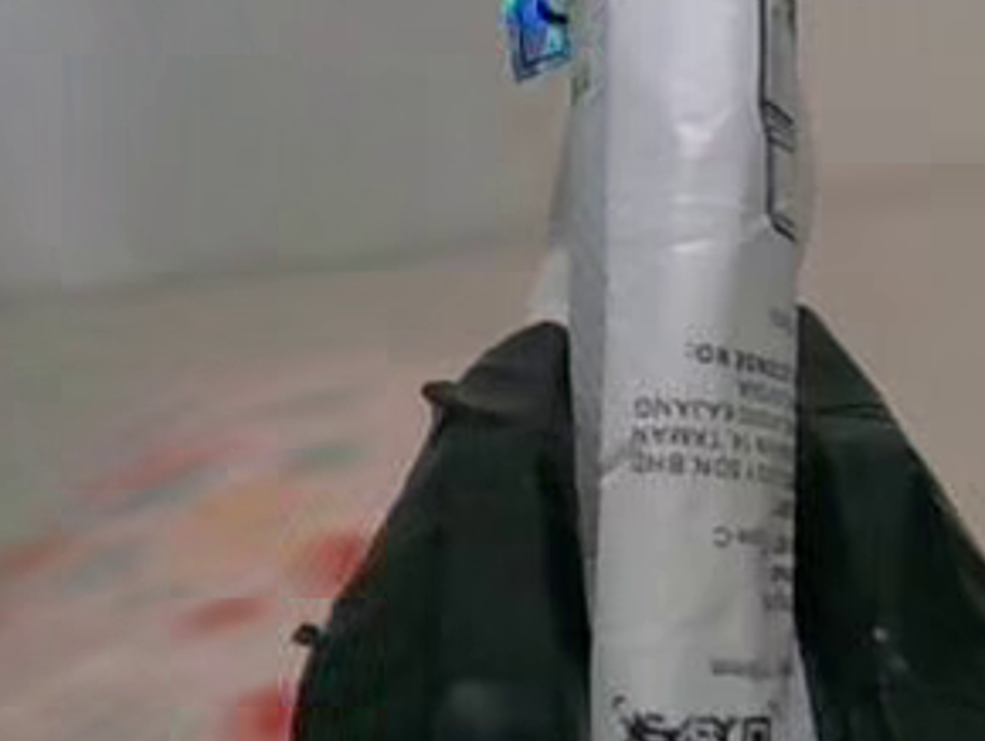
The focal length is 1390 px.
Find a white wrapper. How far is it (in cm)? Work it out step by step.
Location: (681, 181)
Edges: (572, 217), (799, 217)
Size in the image = 799 - 572 = 227 px
Actual size ≈ 1.3 cm
Depth = focal length · actual size / size in the image = 1390 · 1.3 / 227 = 8.0 cm
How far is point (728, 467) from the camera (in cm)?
7.4
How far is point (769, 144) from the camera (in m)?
0.079
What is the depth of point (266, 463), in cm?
62.2
